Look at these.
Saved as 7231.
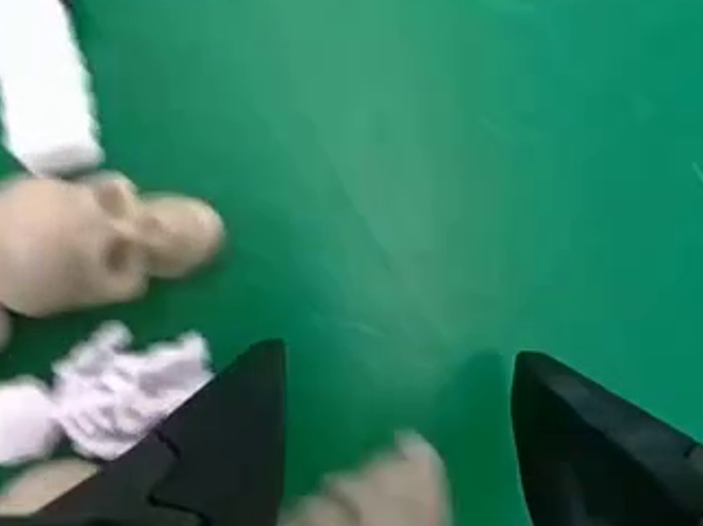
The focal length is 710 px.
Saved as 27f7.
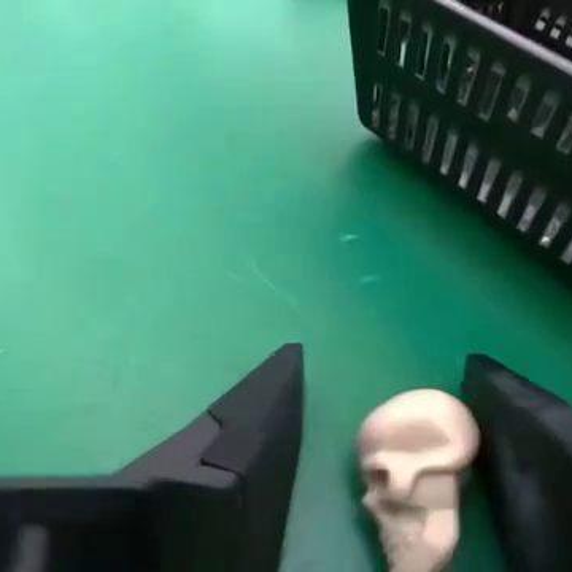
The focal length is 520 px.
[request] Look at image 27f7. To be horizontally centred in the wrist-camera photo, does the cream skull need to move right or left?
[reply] Left.
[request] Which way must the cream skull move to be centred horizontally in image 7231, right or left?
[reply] Right.
